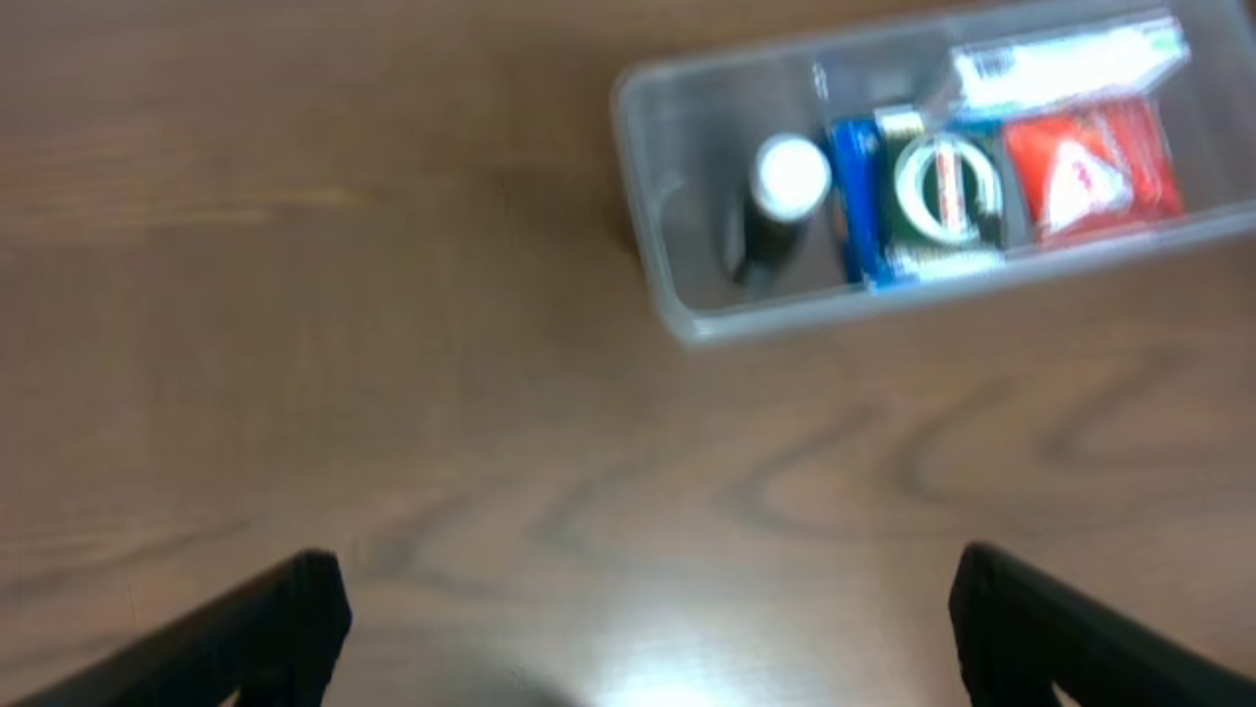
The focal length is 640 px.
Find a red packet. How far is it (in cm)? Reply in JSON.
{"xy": [1088, 154], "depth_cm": 32.6}
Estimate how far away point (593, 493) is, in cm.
36.9
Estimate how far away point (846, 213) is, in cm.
36.8
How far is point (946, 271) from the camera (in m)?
0.35
